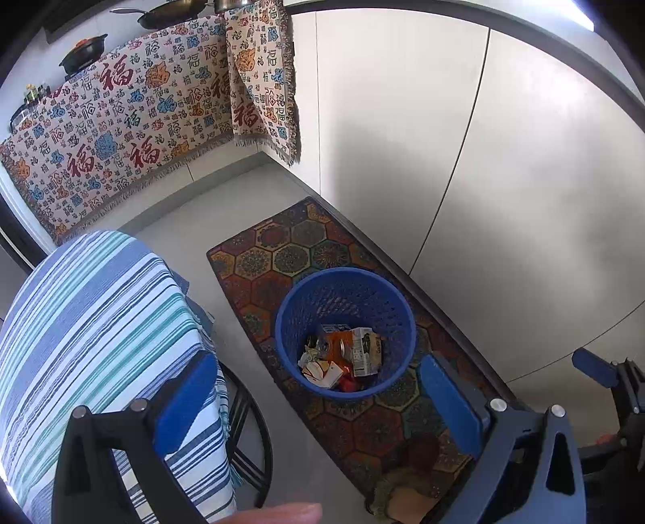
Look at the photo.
What's the length of the vector from pixel (417,407) to pixel (362,317)?
1. 29 centimetres
2. 49 centimetres
3. 17 centimetres
Answer: 1.
In this picture, how far from the camera is pixel (429,379)?
1. 17 centimetres
2. 9 centimetres
Answer: 2.
Does pixel (134,301) lie farther from the camera than pixel (243,144)?
1. No
2. Yes
Answer: 1.
Compare the depth of pixel (417,407) and pixel (472,153); which is closer to the camera?
1. pixel (417,407)
2. pixel (472,153)
Answer: 2.
distance from camera to pixel (141,105)?
1. 17 centimetres
2. 30 centimetres
3. 53 centimetres
4. 9 centimetres
Answer: 3.
What depth does the camera see pixel (362,317) at?
1. 61 centimetres
2. 85 centimetres
Answer: 1.
What's the spatial distance between pixel (472,153) and pixel (134,301)?
1. 465 centimetres
2. 52 centimetres
3. 224 centimetres
4. 108 centimetres
Answer: 2.
